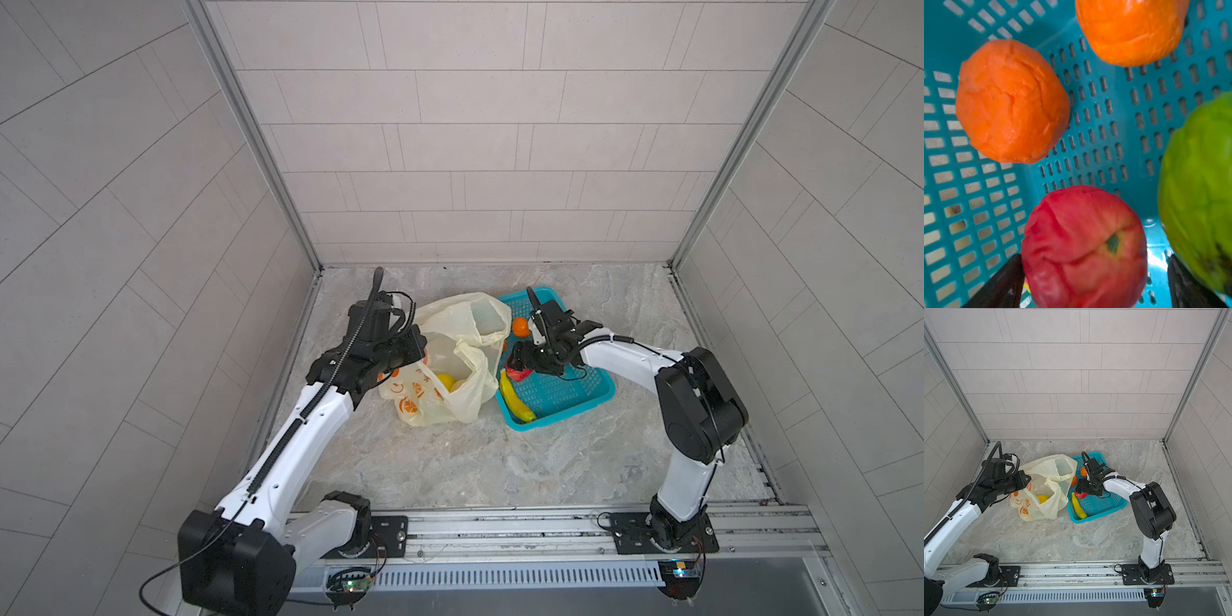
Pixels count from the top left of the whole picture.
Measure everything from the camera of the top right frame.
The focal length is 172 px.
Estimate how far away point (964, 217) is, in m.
0.121
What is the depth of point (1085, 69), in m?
0.126
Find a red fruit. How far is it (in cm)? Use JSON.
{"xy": [1083, 240], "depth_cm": 7.6}
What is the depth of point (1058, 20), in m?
0.123
